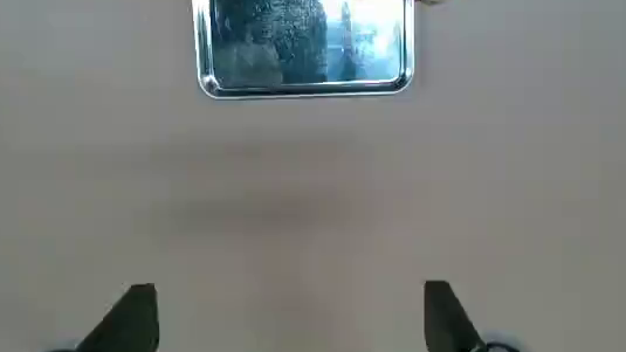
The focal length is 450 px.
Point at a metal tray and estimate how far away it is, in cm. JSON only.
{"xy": [283, 27], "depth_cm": 56.3}
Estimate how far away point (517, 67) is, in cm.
55.2
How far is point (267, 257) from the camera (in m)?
0.61
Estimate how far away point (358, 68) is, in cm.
56.4
